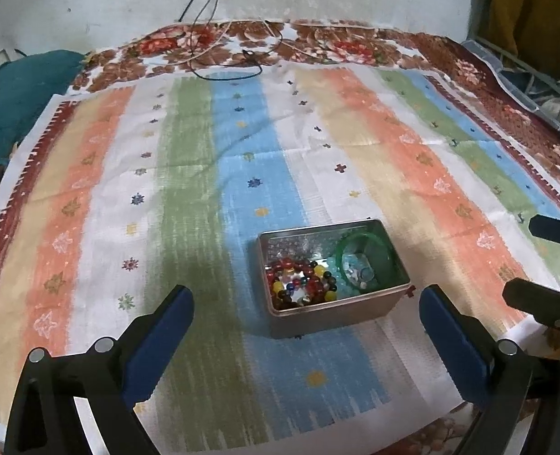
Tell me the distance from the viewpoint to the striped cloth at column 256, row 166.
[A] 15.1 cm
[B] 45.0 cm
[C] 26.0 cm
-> [B]
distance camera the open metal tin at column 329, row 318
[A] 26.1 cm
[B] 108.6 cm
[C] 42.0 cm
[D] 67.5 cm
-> [A]
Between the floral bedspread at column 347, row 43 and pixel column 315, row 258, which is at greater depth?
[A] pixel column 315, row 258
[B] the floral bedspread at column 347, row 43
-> [B]
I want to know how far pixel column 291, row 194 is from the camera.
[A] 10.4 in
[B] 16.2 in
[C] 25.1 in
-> [B]
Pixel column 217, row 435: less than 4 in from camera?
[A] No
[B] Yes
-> [A]
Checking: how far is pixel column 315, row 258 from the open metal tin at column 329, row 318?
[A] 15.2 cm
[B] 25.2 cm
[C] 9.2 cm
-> [C]
